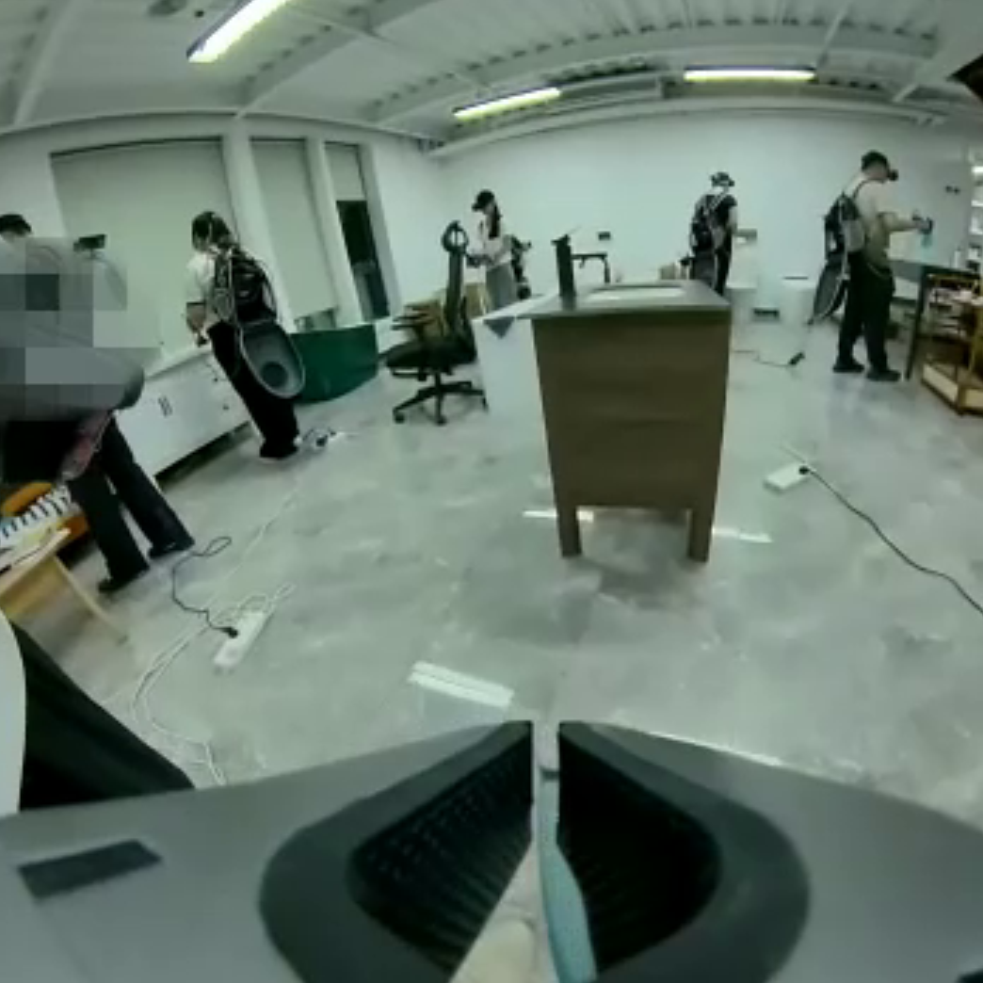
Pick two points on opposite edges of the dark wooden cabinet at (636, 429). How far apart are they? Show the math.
Real size ≈ 45.6 cm
Endpoints: (547, 437), (724, 423)
Size in the image = √((724 − 547)² + (437 − 423)²) = 178 px
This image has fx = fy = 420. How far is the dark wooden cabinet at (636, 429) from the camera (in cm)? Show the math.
Depth = focal length × real size / size in the image = 420 × 45.6 / 178 = 107.6 cm
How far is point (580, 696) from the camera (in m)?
0.939
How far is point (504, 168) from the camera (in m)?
4.294
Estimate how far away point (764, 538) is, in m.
1.310
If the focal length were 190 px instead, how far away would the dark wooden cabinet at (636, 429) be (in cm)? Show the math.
Depth = focal length × real size / size in the image = 190 × 45.6 / 178 = 48.7 cm
